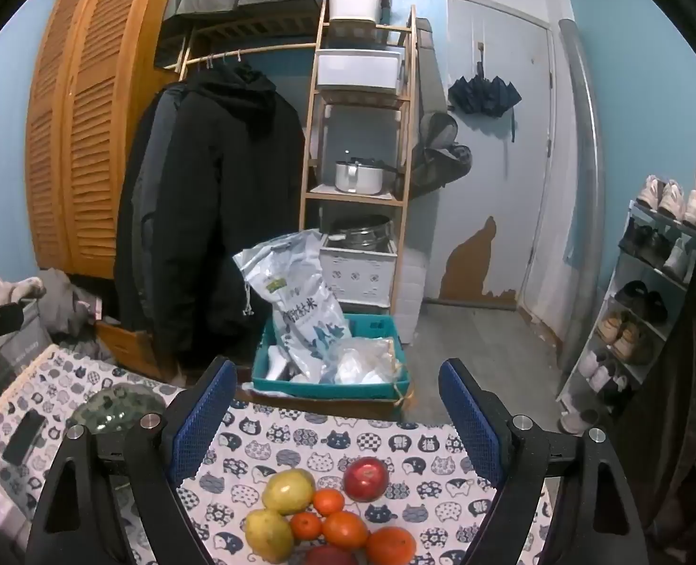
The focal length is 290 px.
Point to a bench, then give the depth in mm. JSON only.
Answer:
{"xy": [332, 445], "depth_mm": 430}

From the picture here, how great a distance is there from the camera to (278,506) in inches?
11.36

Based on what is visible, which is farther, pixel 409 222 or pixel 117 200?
pixel 409 222

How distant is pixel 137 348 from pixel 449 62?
77.79 inches

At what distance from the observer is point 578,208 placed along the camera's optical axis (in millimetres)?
1217

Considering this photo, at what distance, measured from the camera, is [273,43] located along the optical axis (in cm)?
81.8

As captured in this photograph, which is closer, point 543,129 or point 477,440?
point 477,440

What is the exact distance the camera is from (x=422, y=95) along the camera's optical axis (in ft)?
2.37

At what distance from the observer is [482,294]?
173.0 cm

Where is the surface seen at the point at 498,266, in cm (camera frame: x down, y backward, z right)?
(-10.0, -164.8, 93.3)

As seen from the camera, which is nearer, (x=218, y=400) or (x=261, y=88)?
(x=218, y=400)

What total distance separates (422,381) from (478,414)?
1144mm

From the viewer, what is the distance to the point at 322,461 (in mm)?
406

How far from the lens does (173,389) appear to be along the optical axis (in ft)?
1.57

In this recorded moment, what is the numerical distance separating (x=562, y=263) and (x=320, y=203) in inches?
55.13

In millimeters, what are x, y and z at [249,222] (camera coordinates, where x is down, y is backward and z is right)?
(-146, -668, -237)

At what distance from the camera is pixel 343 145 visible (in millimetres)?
1003

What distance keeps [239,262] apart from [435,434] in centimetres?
51.4
